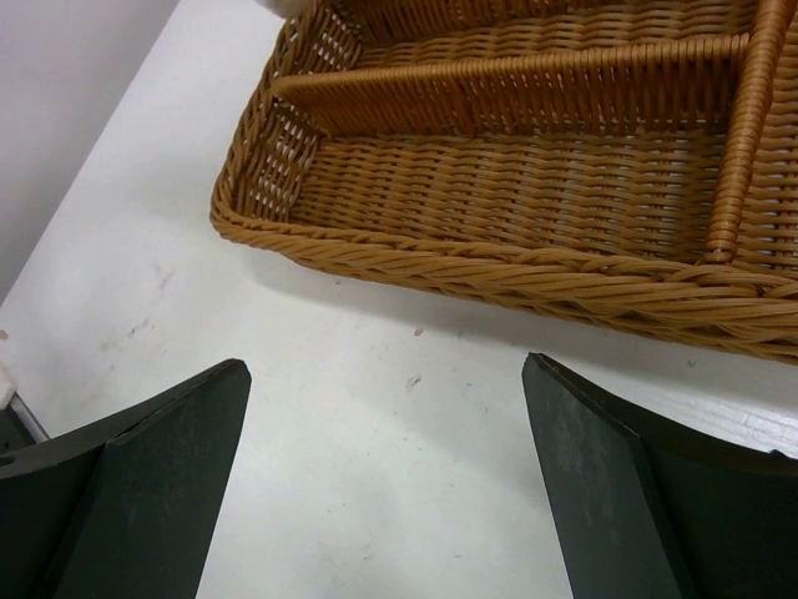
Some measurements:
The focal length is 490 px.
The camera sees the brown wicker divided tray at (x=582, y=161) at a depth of 241 millimeters.
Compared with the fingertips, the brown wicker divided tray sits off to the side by 96 millimeters to the right.
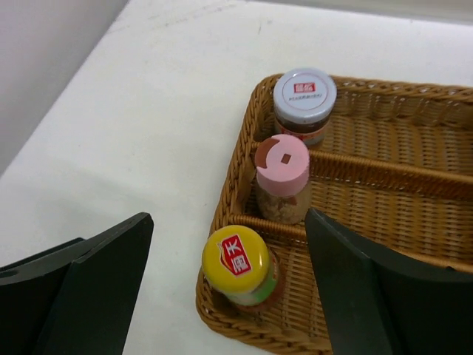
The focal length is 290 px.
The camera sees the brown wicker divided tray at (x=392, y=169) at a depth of 287 millimeters.
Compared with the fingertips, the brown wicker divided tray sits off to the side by 159 millimeters to the right.
